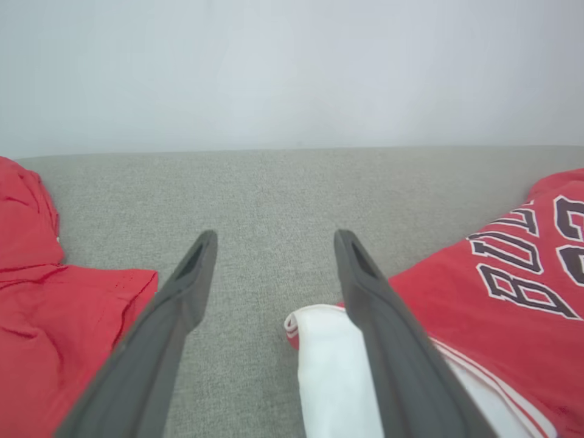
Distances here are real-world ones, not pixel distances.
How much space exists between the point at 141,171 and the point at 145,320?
28.5 cm

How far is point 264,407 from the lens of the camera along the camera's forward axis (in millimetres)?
154

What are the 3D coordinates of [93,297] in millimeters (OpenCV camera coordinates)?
(-127, 51, 178)

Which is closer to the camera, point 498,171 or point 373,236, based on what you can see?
point 373,236

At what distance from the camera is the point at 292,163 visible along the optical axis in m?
0.354

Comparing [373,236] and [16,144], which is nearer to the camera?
[373,236]

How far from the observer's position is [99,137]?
45.1 cm

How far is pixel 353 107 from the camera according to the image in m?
0.528

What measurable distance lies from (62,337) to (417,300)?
223mm

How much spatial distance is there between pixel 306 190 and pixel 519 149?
381mm

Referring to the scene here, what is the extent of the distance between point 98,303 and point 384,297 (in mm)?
180

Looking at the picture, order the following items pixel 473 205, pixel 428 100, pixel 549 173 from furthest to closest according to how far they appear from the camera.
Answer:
pixel 428 100, pixel 549 173, pixel 473 205

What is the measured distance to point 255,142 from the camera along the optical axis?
52.3cm

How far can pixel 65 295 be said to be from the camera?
17.7cm

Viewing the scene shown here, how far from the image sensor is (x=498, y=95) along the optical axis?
0.581 metres

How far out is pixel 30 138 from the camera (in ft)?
1.394

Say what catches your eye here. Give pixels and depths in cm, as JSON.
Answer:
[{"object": "garment", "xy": [521, 316], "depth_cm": 19.7}]

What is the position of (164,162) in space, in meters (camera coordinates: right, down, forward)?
(-0.147, -0.065, 0.336)
